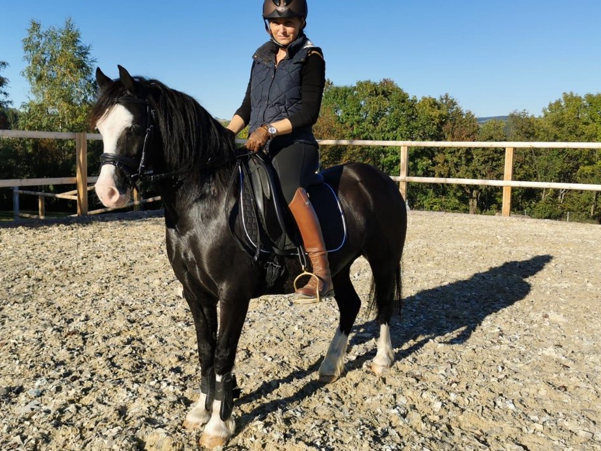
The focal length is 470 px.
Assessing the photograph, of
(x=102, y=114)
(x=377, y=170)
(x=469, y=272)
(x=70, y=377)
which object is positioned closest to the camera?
(x=102, y=114)

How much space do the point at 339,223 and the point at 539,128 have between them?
49880 millimetres

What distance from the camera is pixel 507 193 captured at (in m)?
11.3

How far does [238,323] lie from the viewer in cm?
257

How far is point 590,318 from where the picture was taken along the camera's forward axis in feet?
15.7

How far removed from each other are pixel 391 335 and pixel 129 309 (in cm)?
258

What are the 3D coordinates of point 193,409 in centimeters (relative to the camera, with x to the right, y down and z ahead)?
(-63, 107, 275)

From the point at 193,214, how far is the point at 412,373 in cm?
206

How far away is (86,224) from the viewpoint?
9127 millimetres

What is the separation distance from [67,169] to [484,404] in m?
18.6

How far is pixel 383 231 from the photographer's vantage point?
3.56 metres

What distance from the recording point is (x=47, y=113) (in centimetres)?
2302

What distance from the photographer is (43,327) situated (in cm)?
405

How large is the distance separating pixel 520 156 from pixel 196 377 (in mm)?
39681

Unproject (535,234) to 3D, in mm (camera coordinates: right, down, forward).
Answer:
(4459, 151, 9184)

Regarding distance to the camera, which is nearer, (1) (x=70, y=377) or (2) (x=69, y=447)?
(2) (x=69, y=447)

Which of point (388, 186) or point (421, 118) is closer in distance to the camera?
point (388, 186)

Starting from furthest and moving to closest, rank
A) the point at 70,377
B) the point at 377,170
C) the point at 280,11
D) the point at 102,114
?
the point at 377,170, the point at 70,377, the point at 280,11, the point at 102,114

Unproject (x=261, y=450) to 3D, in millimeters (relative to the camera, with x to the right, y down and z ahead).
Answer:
(-214, 1198, 2556)

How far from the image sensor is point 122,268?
6204mm

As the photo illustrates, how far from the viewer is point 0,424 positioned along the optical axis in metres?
2.60

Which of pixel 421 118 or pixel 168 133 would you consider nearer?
pixel 168 133

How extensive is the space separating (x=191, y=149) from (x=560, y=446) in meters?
2.56
